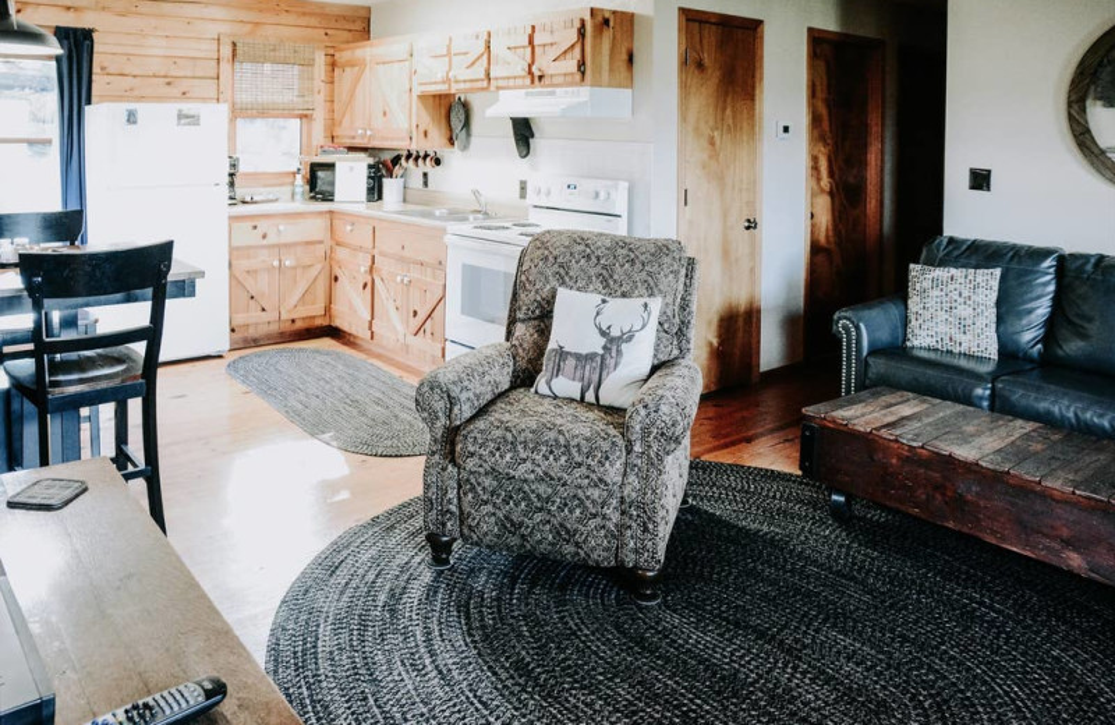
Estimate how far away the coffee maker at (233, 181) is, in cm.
639.8
